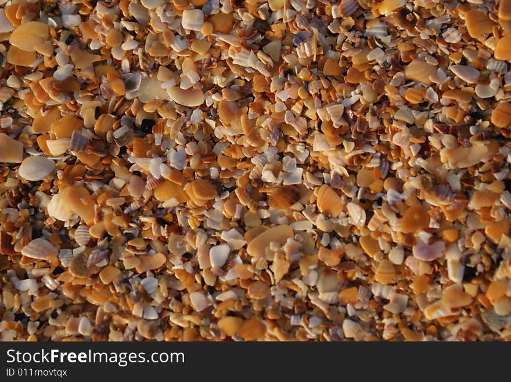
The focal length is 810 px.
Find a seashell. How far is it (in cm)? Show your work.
Location: (268, 239)
Endpoints: (247, 251), (291, 228)
Size in the image = √((291 − 247)² + (251 − 228)²) = 50 px
Physical size ≈ 1.8 cm
Depth = focal length × physical size / size in the image = 810 × 1.8 / 50 = 29.2 cm
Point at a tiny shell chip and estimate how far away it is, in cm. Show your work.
Location: (29, 35)
Endpoints: (10, 42), (47, 29)
Size in the image = √((47 − 10)² + (42 − 29)²) = 39 px
Physical size ≈ 1.5 cm
Depth = focal length × physical size / size in the image = 810 × 1.5 / 39 = 31.2 cm
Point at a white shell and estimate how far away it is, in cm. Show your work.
Location: (36, 168)
Endpoints: (18, 171), (54, 164)
Size in the image = √((54 − 18)² + (171 − 164)²) = 37 px
Physical size ≈ 1.4 cm
Depth = focal length × physical size / size in the image = 810 × 1.4 / 37 = 30.6 cm
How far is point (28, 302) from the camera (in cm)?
29.0
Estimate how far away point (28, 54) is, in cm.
30.6
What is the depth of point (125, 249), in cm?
29.2
